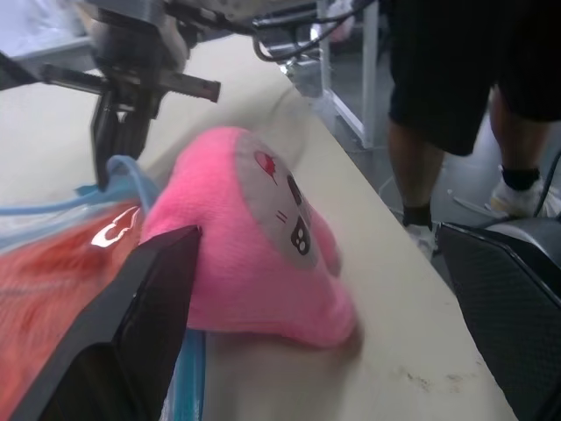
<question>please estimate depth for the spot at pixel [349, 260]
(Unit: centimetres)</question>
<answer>around 16.5 centimetres</answer>
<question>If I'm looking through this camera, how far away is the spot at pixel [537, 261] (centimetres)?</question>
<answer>around 6.8 centimetres</answer>
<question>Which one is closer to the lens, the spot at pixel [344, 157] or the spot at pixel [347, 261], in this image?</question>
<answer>the spot at pixel [347, 261]</answer>
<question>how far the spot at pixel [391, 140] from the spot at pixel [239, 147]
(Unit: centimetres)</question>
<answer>around 81.5 centimetres</answer>
